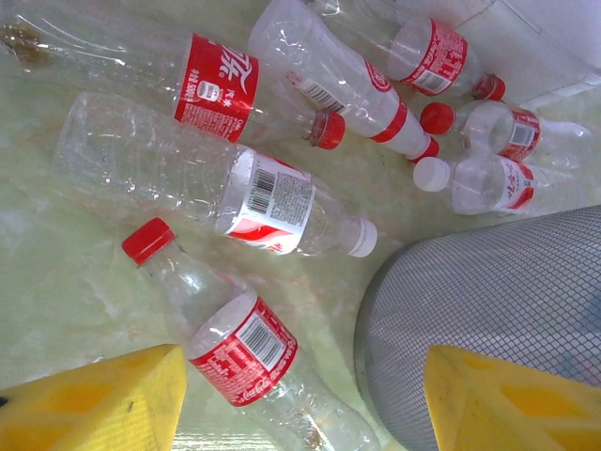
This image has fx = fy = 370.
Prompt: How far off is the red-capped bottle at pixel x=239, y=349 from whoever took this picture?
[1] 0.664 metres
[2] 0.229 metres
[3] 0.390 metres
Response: [2]

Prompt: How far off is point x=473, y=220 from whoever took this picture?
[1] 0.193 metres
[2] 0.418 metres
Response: [2]

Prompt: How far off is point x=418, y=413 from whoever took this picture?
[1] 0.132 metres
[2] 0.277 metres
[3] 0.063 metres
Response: [2]

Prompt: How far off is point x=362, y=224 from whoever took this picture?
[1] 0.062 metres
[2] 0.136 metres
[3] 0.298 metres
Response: [3]

